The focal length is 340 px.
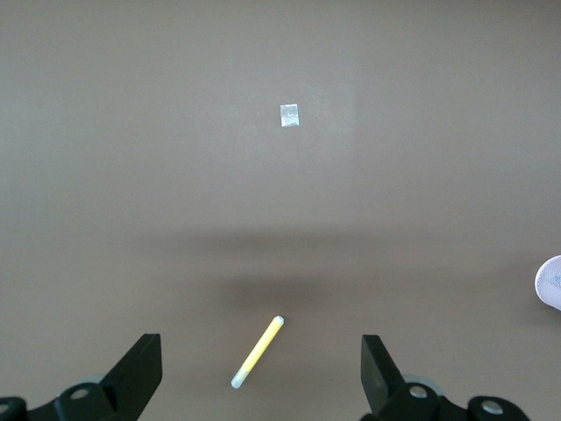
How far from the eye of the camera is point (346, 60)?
18.37 inches

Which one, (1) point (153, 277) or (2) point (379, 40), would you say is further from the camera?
(1) point (153, 277)

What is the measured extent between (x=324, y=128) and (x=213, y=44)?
19.2cm

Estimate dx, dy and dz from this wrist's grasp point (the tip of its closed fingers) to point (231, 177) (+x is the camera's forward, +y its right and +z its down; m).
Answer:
(0.327, -0.064, -0.115)

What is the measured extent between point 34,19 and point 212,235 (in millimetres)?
382

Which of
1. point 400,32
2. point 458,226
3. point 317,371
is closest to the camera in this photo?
point 400,32

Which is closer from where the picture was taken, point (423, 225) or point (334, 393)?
point (423, 225)

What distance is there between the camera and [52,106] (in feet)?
1.57

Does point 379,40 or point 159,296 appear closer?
point 379,40

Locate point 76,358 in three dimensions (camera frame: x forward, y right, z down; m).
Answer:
(0.532, -0.327, 0.228)

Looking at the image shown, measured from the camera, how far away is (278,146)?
19.06 inches

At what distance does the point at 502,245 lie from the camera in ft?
1.64

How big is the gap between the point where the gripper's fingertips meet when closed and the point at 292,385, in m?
0.43

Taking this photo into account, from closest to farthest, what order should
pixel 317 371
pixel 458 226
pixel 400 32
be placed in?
1. pixel 400 32
2. pixel 458 226
3. pixel 317 371

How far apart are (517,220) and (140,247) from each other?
0.56 meters

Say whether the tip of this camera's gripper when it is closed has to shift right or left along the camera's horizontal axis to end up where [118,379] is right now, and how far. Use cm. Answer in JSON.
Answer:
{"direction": "left", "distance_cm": 4.6}

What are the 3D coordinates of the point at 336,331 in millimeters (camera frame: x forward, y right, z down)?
(522, 81, 180)

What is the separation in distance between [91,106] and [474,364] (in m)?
0.69

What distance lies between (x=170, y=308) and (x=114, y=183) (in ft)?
0.67

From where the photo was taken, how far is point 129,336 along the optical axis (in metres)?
0.53

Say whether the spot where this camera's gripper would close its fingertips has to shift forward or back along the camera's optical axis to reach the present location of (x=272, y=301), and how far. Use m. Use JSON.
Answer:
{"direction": "forward", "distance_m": 0.352}

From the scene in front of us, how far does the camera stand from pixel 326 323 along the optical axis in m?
0.52

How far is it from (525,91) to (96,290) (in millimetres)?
689

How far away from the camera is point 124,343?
0.53m

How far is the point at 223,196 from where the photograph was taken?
0.49 m

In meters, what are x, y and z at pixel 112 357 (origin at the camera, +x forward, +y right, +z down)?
(0.532, -0.269, 0.226)

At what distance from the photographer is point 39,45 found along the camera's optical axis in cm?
46.8
